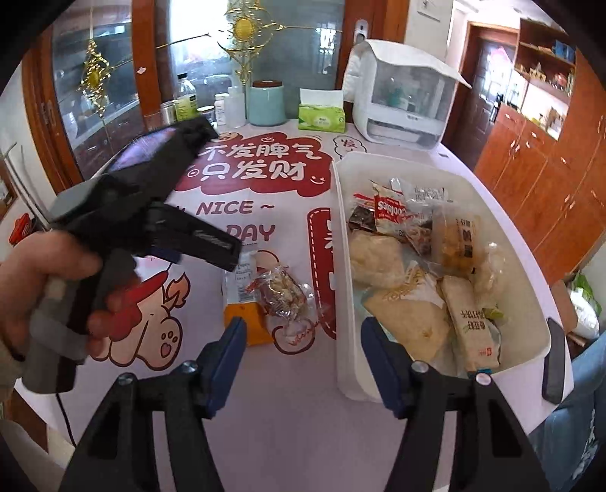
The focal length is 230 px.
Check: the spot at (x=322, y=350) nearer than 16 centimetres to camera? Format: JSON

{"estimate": false}

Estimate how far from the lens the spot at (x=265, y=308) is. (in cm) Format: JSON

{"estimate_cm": 21.9}

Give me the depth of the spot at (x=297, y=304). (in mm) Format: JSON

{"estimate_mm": 222}

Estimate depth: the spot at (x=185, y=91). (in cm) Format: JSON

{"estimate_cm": 48.1}

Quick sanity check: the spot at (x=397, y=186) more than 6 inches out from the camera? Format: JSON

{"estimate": true}

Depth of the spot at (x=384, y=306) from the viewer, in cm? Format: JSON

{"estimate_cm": 21.1}

